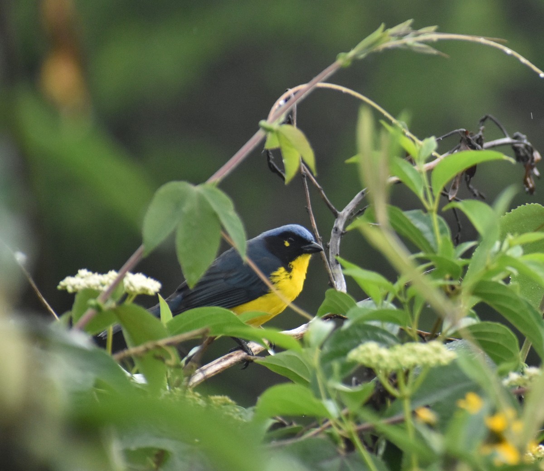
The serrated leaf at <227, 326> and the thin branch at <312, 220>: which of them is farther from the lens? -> thin branch
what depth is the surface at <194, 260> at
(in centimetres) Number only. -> 54.3
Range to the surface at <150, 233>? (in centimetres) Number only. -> 53.2
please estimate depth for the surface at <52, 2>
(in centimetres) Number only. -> 46.1
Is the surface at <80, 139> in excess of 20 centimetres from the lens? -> yep
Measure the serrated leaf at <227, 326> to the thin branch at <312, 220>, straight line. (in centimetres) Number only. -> 16.4
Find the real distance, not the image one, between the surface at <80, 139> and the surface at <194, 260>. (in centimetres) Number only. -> 11.6
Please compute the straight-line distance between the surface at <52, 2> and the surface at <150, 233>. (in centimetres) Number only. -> 12.5
